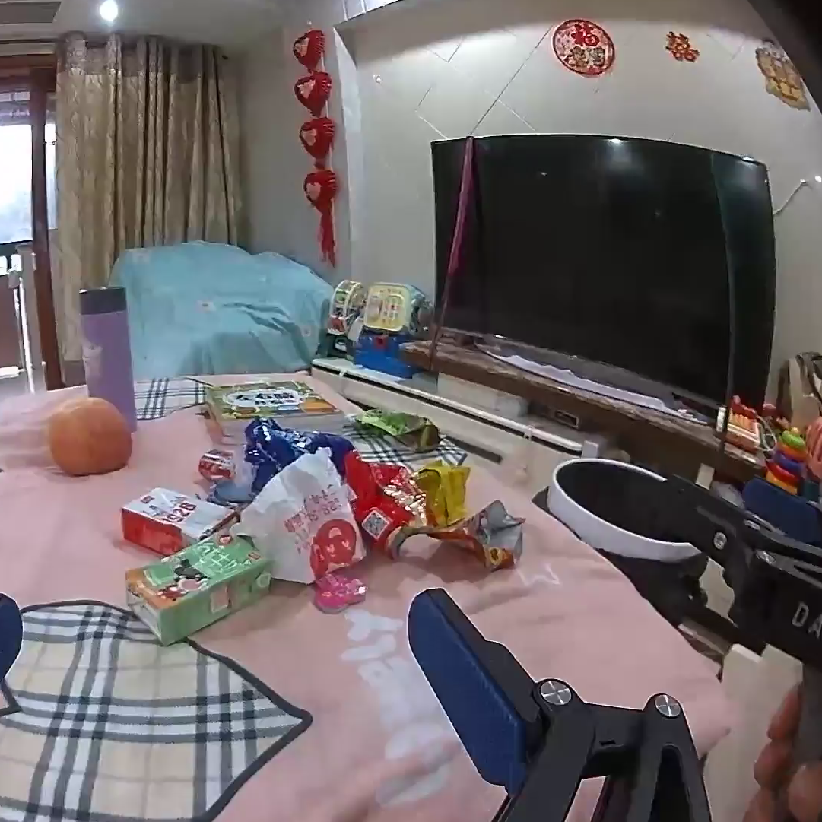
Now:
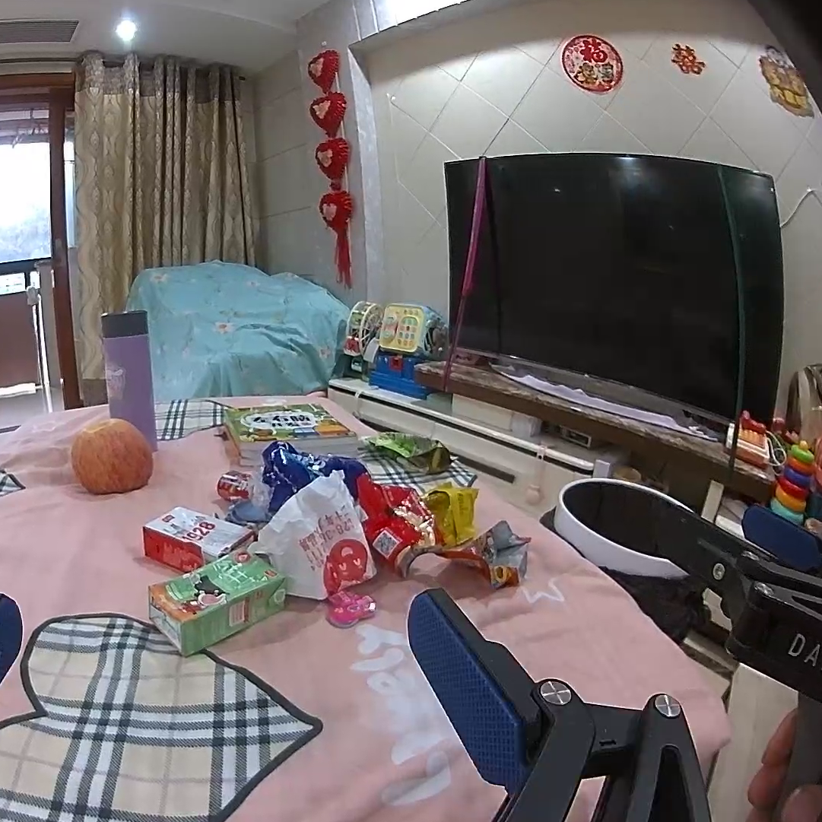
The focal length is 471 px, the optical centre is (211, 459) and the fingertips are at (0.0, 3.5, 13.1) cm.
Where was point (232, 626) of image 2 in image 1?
[214, 612]
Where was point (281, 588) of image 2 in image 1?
[266, 572]
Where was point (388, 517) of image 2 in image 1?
[377, 496]
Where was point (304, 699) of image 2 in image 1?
[292, 691]
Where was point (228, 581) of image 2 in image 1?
[209, 565]
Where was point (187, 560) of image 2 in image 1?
[167, 543]
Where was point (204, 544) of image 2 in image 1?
[185, 525]
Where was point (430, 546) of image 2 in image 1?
[421, 526]
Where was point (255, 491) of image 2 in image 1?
[237, 470]
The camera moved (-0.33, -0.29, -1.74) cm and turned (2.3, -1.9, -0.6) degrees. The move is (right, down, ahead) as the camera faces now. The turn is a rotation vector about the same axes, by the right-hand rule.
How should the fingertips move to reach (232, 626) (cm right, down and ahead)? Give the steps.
Match in image 1: (214, 612)
Lens distortion: small
With the camera's turn undone = (214, 612) rotated by (-2.3, 1.9, 0.6) degrees = (228, 633)
Disparity in y = 633 - 626 = 7 px, too small to triangulate
Depth ~ 29.9 cm
Right of the camera ~ 1.4 cm
Down from the camera ~ 11.1 cm
From the fingertips = (right, down, depth) - fingertips = (1.4, 11.1, 29.9) - (0.0, 3.5, 13.1) = (1.4, 7.6, 16.8) cm
Would closing now pinch that exact spot? no
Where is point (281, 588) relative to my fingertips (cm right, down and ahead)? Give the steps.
Match in image 1: (266, 572)
Lens distortion: small
With the camera's turn undone = (266, 572) rotated by (-2.3, 1.9, 0.6) degrees = (281, 593)
Disparity in y = 593 - 588 = 5 px, too small to triangulate
Depth ~ 31.4 cm
Right of the camera ~ 4.8 cm
Down from the camera ~ 8.9 cm
From the fingertips = (right, down, depth) - fingertips = (4.8, 8.9, 31.4) - (0.0, 3.5, 13.1) = (4.8, 5.4, 18.3) cm
Would closing now pinch that exact spot? no
